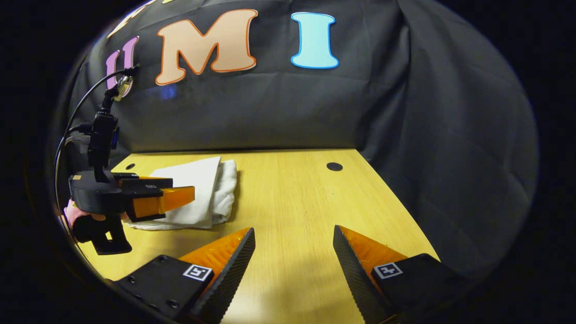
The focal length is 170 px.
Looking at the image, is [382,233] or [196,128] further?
[196,128]

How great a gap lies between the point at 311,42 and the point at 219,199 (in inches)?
23.59

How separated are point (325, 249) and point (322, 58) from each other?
60.7 cm

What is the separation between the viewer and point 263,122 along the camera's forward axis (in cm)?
57.0

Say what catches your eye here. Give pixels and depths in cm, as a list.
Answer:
- yellow wooden table (293,203): 39.7 cm

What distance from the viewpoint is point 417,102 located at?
17.53 inches

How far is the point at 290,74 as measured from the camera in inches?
18.66

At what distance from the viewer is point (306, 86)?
0.497 meters

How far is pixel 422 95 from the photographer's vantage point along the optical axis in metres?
0.412

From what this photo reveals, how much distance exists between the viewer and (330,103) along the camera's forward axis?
52.9 cm

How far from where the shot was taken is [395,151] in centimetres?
59.4

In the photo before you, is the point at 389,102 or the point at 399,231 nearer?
the point at 399,231

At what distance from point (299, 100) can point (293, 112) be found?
5.5 cm

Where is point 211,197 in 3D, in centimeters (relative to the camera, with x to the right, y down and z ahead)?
(-17.1, 9.1, 33.3)

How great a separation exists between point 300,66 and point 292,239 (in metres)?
0.557

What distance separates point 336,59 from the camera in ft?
1.436

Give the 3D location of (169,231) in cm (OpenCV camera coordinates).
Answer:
(-28.6, 18.9, 28.3)

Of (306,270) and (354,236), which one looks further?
(306,270)
